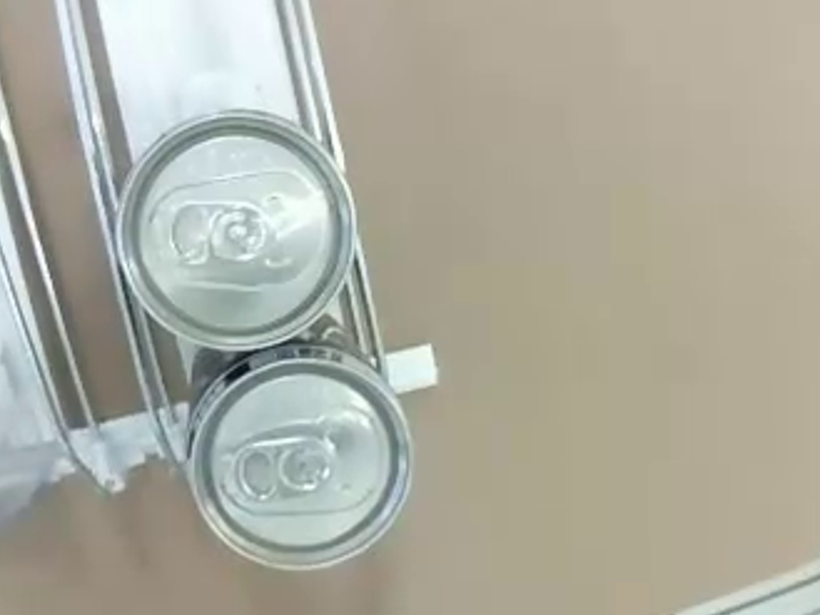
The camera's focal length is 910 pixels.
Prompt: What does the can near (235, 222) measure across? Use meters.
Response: 0.054 m

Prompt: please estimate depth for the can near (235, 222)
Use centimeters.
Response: 20.2 cm

